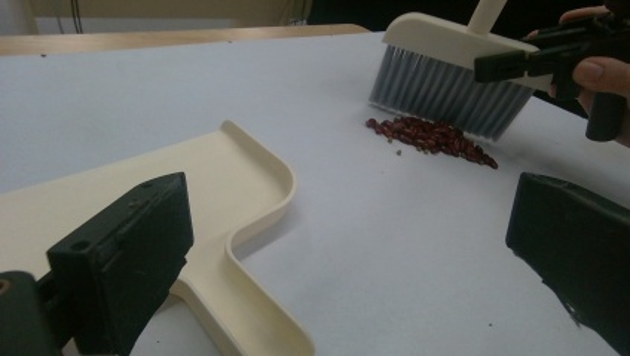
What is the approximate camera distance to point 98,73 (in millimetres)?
297

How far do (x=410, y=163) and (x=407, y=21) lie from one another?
0.438ft

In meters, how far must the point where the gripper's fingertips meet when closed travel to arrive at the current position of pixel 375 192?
0.15

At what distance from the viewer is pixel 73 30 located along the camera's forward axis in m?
1.22

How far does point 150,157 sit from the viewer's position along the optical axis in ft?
0.73

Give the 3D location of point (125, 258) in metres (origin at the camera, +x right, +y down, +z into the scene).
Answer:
(-0.036, 0.016, 0.062)

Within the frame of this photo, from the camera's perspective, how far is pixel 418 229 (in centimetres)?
23.0

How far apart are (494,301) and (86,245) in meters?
0.21

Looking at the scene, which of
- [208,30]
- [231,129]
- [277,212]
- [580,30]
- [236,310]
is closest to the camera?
[236,310]

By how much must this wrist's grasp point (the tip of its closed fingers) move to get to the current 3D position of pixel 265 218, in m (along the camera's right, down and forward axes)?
(-0.039, 0.022, 0.075)

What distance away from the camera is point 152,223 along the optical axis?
7.0 cm

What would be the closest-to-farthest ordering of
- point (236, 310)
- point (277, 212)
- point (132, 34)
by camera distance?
point (236, 310) → point (277, 212) → point (132, 34)

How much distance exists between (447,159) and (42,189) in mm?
317

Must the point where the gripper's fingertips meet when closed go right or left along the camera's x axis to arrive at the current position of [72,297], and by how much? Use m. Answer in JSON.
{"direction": "left", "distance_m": 0.052}

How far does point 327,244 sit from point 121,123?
184 mm

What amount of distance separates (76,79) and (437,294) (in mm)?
335

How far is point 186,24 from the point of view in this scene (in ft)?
4.75

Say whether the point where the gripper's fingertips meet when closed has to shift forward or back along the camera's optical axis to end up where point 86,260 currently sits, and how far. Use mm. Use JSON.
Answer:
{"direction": "back", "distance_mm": 58}

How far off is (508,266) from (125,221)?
238mm

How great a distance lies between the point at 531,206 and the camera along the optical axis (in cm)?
8.3

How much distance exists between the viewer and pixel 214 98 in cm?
30.7

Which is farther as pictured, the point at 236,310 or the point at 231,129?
the point at 231,129

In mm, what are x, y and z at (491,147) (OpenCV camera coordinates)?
(196, -34, 358)

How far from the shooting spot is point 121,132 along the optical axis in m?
0.24

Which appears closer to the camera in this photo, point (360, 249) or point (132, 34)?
point (360, 249)

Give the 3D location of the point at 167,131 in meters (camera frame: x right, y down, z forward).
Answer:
(-0.116, -0.037, 0.252)

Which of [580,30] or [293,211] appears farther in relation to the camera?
[580,30]
